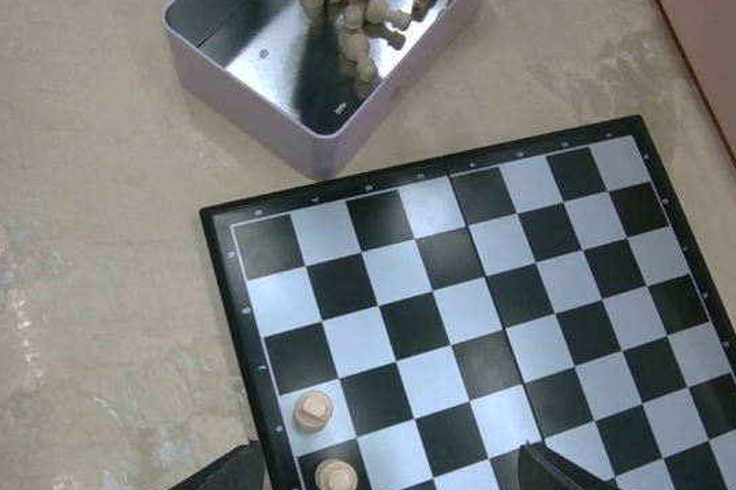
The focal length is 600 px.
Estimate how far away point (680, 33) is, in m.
0.413
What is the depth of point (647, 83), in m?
0.413
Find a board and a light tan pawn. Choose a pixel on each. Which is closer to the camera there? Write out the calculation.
Board: at (473, 291), depth ≈ 33.5 cm
Light tan pawn: at (380, 15), depth ≈ 37.2 cm
Comparison: 33.5 < 37.2
Answer: board
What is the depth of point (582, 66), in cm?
40.7
